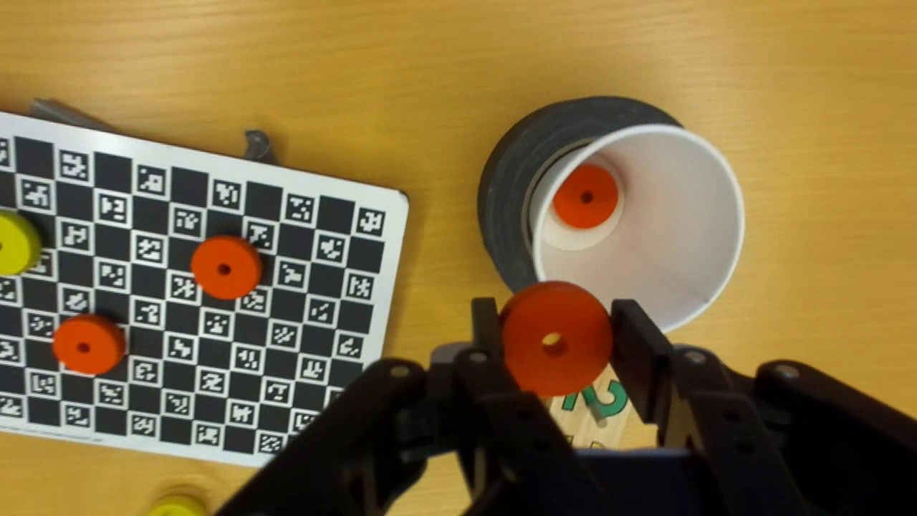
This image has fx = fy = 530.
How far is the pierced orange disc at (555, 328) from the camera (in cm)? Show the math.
Physical size ≈ 3.6 cm
Edge pixels: (550, 281), (563, 394)
Apparent size = √((563 - 550)² + (394 - 281)²) = 114 px
Distance from the camera = focal length · physical size / apparent size = 530 · 3.6 / 114 = 16.7 cm
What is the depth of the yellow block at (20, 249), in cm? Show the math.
Physical size ≈ 3.1 cm
Edge pixels: (20, 216), (20, 272)
Apparent size = 272 - 216 = 56 px
Distance from the camera = focal length · physical size / apparent size = 530 · 3.1 / 56 = 29.3 cm
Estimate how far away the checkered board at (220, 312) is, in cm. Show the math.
Physical size ≈ 20.8 cm
Edge pixels: (20, 275), (381, 343)
Apparent size = √((381 - 20)² + (343 - 275)²) = 367 px
Distance from the camera = focal length · physical size / apparent size = 530 · 20.8 / 367 = 30.0 cm
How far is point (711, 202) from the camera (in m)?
0.232
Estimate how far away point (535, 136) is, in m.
0.261
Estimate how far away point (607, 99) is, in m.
0.259
